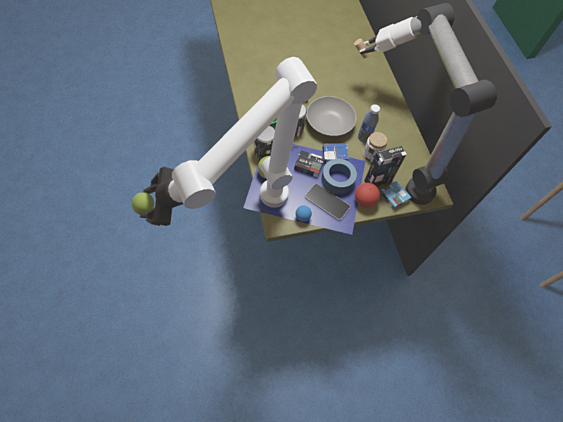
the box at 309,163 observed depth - 1.5 metres.
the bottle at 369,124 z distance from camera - 1.6 metres.
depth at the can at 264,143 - 1.5 metres.
